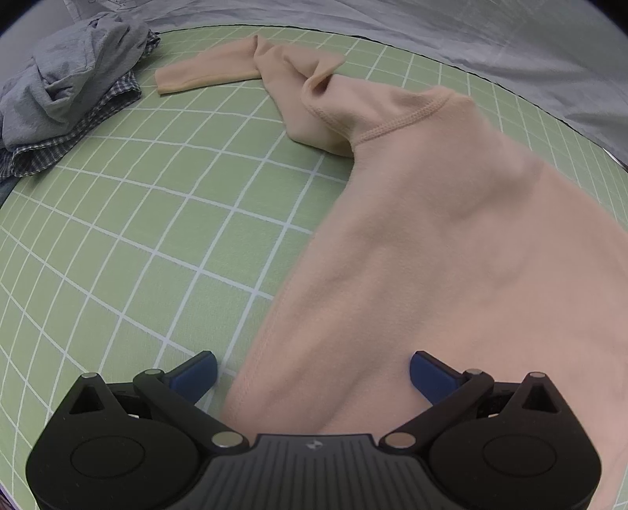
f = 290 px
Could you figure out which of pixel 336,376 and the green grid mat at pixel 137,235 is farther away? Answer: The green grid mat at pixel 137,235.
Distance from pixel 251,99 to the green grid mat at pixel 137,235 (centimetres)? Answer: 16.0 centimetres.
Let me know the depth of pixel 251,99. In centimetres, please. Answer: 22.6 centimetres.
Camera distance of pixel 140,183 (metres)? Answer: 0.191 metres.
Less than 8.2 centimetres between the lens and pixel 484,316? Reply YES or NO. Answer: NO.
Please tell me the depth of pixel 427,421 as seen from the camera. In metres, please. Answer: 0.067 metres.
